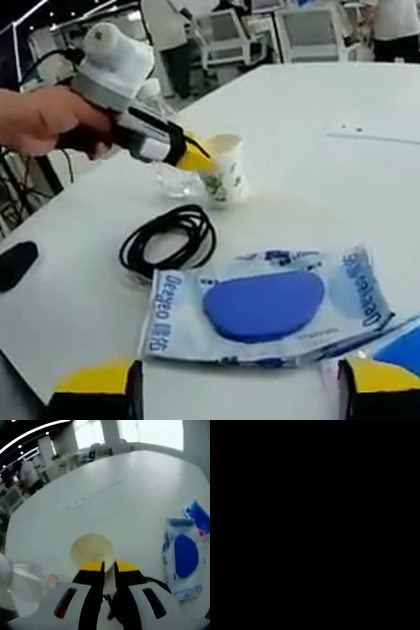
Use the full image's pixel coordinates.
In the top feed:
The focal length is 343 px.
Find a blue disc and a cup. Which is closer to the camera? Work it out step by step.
Blue disc: at (265, 307), depth ~ 28.7 cm
Cup: at (225, 169), depth ~ 41.7 cm
Comparison: 28.7 < 41.7
Closer: blue disc
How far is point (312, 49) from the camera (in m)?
2.21
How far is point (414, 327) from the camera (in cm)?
23.5
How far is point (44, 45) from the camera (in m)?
4.51
